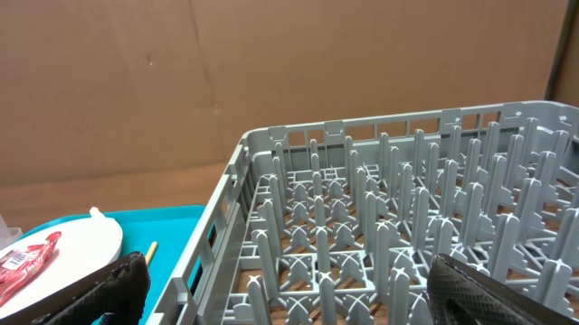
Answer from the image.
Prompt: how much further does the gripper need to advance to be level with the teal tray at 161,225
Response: Approx. 0.294 m.

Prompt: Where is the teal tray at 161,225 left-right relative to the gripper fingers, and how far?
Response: That's 0.194 m to the left.

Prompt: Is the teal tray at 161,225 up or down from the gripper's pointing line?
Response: Shift down.

